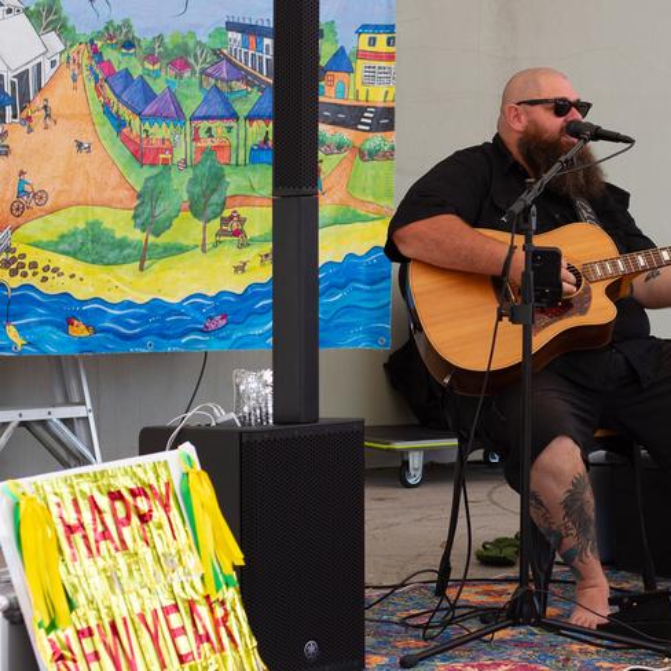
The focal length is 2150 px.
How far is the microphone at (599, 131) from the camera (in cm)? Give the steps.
Edge pixels: (564, 129), (635, 140)
Real span parallel to the image plane ≈ 18.2 cm
Span in pixels = √((635 - 564)² + (140 - 129)²) = 72 px
Distance from the camera = focal length × real span / span in pixels = 2150 × 18.2 / 72 = 543.5 cm
